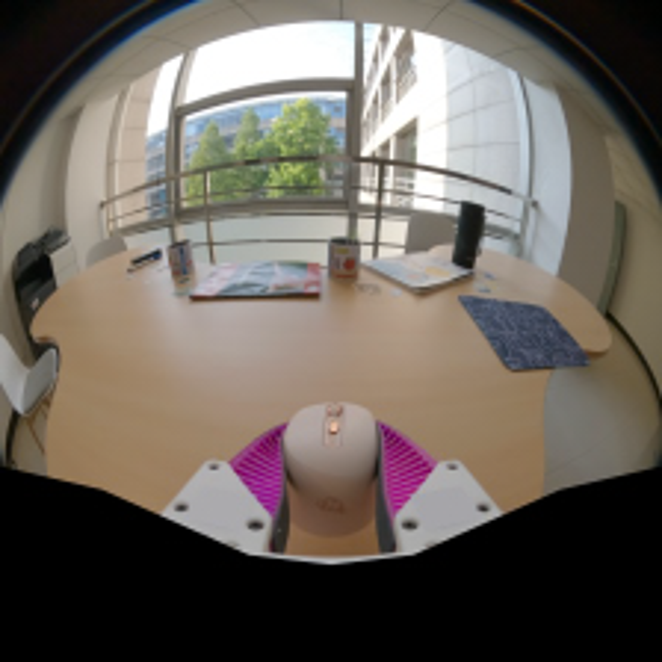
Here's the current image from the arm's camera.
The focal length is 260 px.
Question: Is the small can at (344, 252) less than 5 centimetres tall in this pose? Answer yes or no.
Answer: No

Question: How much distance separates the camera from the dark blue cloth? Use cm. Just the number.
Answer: 40.3

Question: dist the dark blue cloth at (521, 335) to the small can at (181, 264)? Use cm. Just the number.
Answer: 81.5

